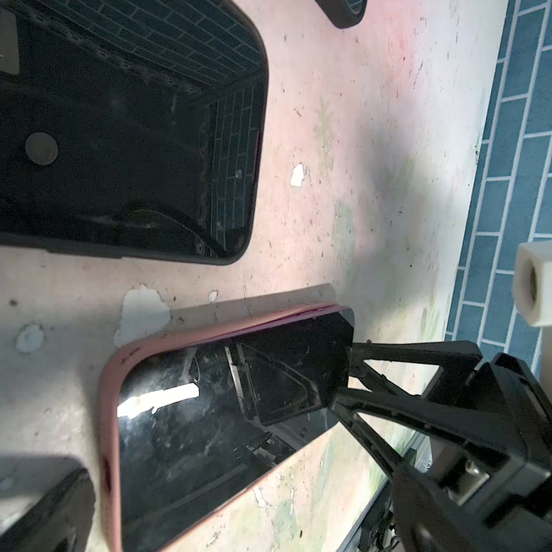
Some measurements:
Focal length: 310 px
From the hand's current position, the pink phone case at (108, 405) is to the left.
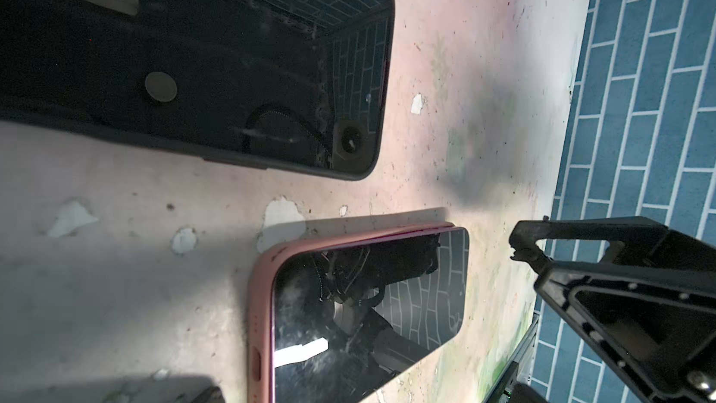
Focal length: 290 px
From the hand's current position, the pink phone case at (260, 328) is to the left.
